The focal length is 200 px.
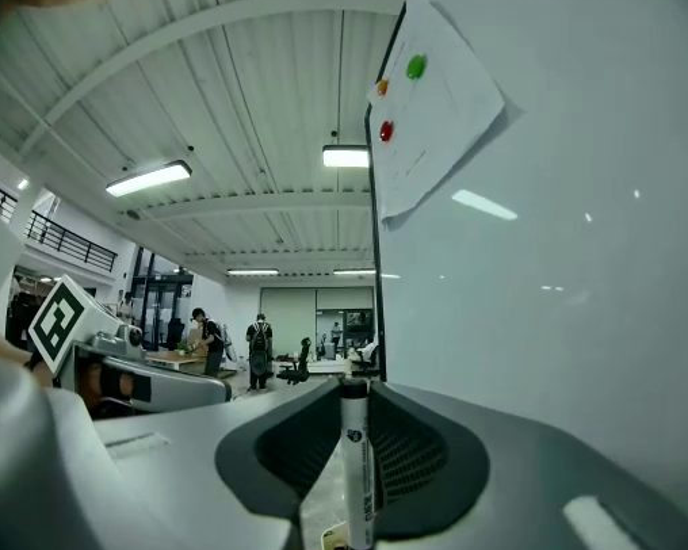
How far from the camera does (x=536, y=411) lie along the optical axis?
6.0 centimetres

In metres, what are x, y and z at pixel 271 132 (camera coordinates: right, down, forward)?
(-0.670, -1.283, 1.616)

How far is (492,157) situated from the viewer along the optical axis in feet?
0.31

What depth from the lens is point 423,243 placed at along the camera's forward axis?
18.1cm

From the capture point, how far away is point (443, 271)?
14.9 centimetres

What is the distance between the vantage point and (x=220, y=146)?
169.9cm

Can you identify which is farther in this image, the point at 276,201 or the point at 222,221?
the point at 222,221

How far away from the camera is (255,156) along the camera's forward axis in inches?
74.10

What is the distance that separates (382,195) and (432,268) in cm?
17.5

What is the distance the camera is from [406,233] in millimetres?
215

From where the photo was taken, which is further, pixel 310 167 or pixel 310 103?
pixel 310 167

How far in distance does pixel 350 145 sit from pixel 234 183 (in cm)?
156.4

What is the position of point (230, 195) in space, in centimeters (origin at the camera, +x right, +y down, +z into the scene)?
(-148.4, -103.3, 245.4)

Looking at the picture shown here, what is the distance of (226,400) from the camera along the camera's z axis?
14.0cm

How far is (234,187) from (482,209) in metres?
2.83

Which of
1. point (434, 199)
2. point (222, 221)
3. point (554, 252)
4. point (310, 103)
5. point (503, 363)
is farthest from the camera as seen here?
point (222, 221)

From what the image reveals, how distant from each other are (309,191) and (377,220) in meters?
2.40
